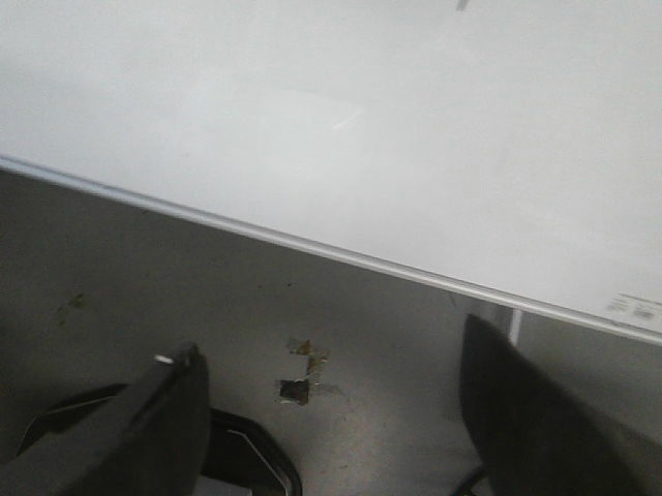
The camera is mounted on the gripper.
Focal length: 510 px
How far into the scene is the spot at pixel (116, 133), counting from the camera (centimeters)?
46.8 centimeters
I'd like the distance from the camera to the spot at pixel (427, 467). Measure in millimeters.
1087 millimeters
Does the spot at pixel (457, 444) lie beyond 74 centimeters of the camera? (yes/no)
Yes
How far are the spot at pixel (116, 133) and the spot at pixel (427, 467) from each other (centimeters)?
94.2 centimeters
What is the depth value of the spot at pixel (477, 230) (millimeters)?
451 millimeters
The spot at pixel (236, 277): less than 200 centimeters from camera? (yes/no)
Yes
